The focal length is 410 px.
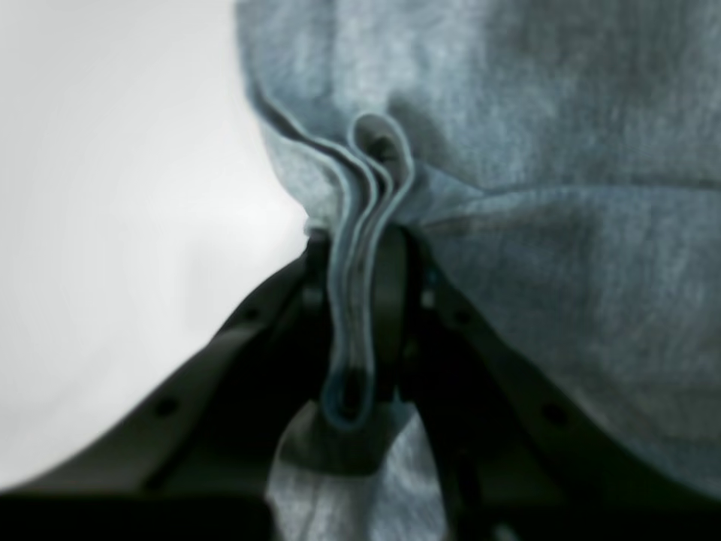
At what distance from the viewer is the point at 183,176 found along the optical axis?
12.4 centimetres

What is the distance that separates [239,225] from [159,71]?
49mm

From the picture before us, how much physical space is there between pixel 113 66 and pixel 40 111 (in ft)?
0.092

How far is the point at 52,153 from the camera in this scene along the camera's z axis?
0.418 feet

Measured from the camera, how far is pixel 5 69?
0.124 metres

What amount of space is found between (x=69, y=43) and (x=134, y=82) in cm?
2.2

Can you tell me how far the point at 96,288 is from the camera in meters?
0.139

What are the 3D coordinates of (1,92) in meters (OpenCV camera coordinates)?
(-0.109, -0.054, 0.126)

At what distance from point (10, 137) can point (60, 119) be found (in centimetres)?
1.9

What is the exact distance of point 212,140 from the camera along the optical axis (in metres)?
0.121

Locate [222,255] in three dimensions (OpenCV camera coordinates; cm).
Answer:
(-4.3, -0.5, 13.0)

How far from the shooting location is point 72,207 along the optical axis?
131 millimetres

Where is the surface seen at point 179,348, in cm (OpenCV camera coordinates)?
(-6.3, 2.7, 14.3)

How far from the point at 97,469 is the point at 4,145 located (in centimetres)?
12.7

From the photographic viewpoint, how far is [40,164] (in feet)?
0.423

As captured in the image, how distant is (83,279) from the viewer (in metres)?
0.138

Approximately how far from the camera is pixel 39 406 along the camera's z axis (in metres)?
0.159

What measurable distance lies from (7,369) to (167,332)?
70 mm
